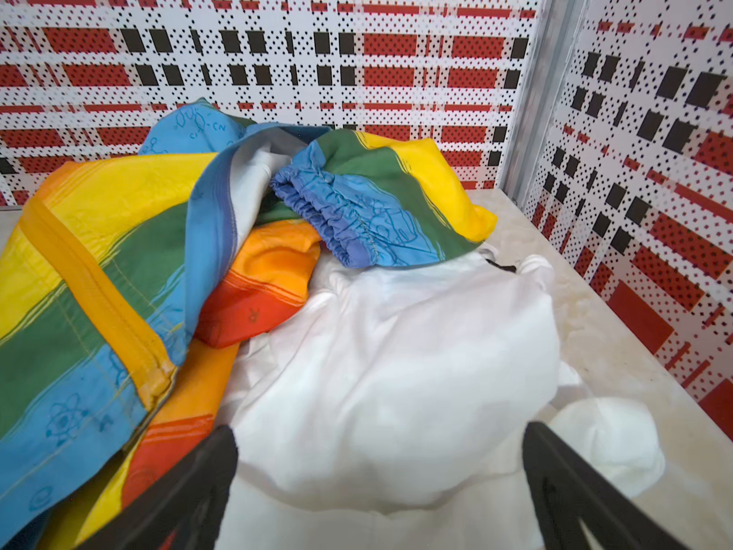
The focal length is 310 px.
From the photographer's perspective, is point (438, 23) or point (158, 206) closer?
point (158, 206)

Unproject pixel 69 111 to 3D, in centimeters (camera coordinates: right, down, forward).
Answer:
(-38.0, -19.7, 41.2)

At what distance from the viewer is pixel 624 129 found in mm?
300

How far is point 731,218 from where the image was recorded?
0.713ft

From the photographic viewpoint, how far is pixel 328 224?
0.177m

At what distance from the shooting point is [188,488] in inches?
3.29

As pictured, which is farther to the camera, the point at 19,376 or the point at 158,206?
the point at 158,206

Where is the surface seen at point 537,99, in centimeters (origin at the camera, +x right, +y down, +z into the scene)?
(22.9, -22.0, 39.6)

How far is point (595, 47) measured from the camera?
12.85 inches

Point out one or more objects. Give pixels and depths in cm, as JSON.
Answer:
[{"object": "rainbow-patchwork garment", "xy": [104, 285], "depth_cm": 16.7}]

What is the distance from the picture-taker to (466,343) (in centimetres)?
12.2

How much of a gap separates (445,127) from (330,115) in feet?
0.552

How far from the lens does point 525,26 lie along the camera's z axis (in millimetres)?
372

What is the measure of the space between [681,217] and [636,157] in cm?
7.2

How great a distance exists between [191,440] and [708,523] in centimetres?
26.6

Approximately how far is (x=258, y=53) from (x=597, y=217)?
44.9 cm

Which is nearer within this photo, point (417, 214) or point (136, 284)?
point (136, 284)

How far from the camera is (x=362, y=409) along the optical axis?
4.89 inches
